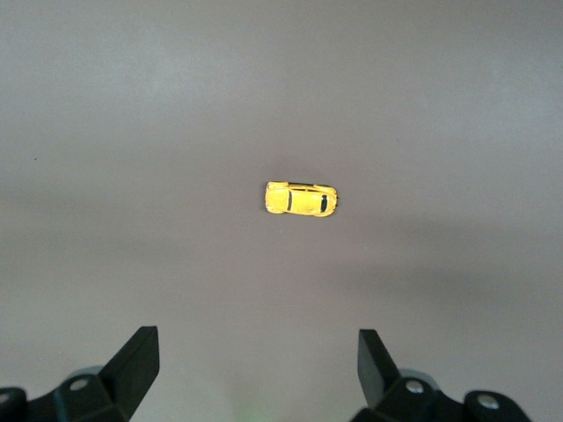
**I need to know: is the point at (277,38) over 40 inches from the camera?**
no

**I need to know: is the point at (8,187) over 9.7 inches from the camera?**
yes

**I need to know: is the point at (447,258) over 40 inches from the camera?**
no

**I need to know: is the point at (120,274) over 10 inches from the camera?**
yes

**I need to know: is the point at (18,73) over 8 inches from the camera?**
yes

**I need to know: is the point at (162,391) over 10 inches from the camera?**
yes

